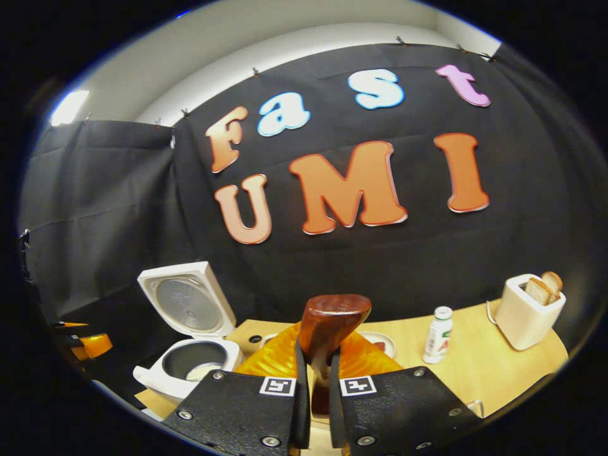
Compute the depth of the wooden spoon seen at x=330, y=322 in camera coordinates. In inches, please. 3.2
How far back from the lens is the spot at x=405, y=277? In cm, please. 62.2
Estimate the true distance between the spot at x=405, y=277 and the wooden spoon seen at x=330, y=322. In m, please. 0.652
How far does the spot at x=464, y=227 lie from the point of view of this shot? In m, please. 0.519
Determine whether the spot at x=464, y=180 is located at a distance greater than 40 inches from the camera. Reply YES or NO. NO.
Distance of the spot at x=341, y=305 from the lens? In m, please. 0.086
